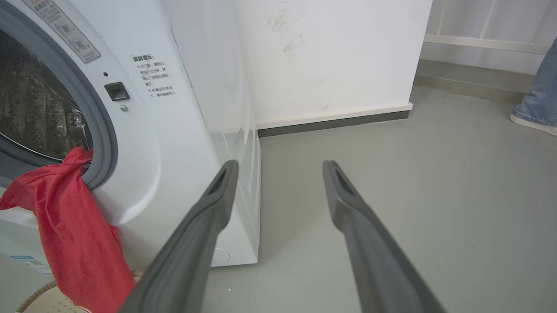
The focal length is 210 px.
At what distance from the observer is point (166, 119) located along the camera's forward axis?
26.7 cm

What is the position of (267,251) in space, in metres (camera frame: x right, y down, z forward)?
(-0.026, 0.257, 0.570)

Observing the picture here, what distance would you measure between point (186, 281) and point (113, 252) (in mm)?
450

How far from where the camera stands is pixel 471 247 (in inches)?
19.59

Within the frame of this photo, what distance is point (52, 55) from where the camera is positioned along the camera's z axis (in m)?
0.233

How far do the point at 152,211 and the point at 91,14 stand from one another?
30.1cm

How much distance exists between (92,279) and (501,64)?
1.911 meters

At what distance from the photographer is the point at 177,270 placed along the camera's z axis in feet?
0.200

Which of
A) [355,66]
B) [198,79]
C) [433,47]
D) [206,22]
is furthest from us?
[433,47]

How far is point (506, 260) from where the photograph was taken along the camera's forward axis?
0.460 metres

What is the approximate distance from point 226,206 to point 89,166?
0.404 m

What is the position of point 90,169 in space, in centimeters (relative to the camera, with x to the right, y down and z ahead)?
(-29.9, 2.5, 33.9)

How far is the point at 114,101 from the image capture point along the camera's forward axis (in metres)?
0.272

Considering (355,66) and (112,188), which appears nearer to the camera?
(112,188)

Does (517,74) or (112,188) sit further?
(517,74)

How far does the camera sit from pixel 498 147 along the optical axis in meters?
0.742

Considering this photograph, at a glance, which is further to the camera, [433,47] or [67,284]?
[433,47]

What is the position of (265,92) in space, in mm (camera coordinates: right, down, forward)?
(-49, -254, 879)

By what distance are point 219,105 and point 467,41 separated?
1.406 m

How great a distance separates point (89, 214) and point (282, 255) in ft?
1.372

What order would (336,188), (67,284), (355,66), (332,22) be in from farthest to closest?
(355,66) > (332,22) > (67,284) > (336,188)

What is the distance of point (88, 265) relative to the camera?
0.395 m

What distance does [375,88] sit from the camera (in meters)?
0.863
